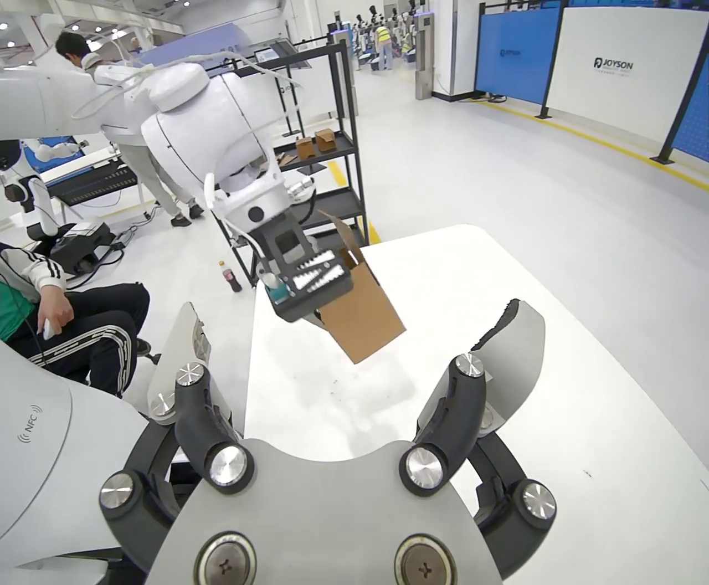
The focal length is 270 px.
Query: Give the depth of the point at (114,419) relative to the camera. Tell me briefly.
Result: 13.3 inches, roughly.
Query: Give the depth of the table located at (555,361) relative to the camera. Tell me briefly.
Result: 15.7 inches, roughly.
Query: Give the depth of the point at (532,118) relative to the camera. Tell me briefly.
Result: 110.7 inches, roughly.
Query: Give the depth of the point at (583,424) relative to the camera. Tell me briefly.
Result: 13.1 inches, roughly.
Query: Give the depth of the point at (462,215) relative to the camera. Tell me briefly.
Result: 72.5 inches, roughly.
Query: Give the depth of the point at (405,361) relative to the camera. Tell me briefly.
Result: 18.0 inches, roughly.
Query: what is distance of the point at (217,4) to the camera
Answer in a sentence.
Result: It's 158.8 inches away.
